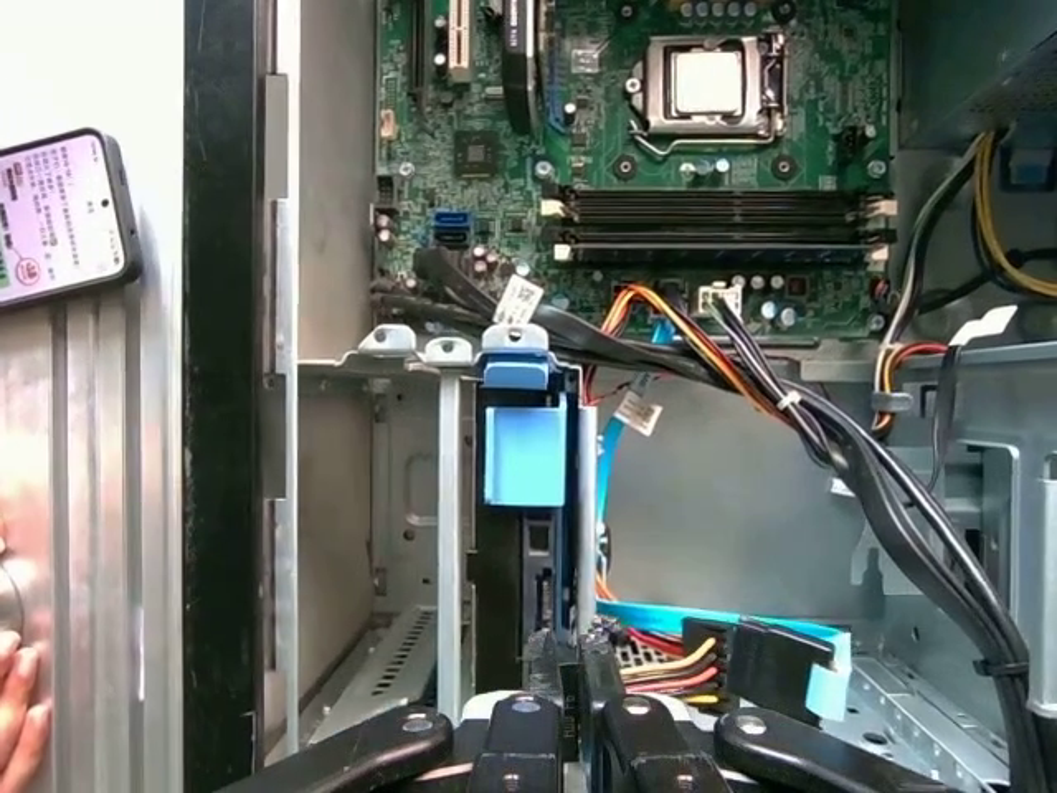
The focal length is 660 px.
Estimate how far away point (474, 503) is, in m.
0.178
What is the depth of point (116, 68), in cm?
33.5
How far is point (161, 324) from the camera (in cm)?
33.6
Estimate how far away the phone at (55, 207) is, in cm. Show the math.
Physical size: about 7.8 cm
Edges: (42, 140), (73, 291)
Size in the image = sqrt((73 - 42)^2 + (291 - 140)^2) = 154 px
Distance = focal length * physical size / size in the image = 660 * 7.8 / 154 = 33.4 cm
